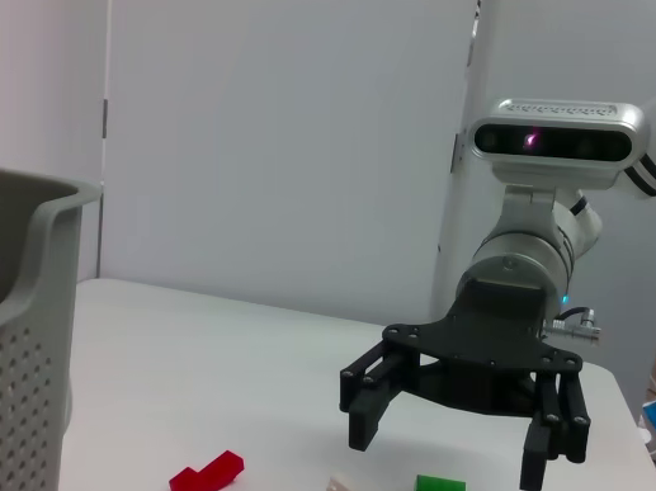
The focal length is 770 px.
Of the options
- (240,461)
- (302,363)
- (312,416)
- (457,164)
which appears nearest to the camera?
(240,461)

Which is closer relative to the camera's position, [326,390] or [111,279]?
[326,390]

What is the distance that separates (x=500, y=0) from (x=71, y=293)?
2.006 ft

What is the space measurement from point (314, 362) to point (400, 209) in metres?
0.229

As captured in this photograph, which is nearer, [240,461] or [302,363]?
[240,461]

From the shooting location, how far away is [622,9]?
806 millimetres

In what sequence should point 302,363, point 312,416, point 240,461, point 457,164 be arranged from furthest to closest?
point 457,164 → point 302,363 → point 312,416 → point 240,461

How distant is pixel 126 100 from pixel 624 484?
638mm

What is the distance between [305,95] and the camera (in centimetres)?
85.4

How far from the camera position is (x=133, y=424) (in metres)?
0.560

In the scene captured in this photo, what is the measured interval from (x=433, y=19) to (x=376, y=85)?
8.9 cm

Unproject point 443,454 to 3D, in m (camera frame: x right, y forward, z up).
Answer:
(0.085, 0.570, -0.155)

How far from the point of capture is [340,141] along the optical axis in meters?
0.860

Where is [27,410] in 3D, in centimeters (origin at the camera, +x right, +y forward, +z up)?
(-12.9, 33.2, -7.1)

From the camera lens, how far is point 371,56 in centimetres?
83.9

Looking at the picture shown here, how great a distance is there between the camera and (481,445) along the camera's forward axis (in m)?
0.592

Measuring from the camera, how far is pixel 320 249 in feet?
2.906

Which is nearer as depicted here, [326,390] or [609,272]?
[326,390]

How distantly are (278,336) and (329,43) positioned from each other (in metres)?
0.321

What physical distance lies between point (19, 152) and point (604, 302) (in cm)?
63.8

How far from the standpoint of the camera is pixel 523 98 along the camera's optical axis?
83.2 centimetres

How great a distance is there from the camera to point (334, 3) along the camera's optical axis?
833mm

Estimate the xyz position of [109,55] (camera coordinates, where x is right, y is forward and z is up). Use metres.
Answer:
(-0.243, 0.869, 0.212)
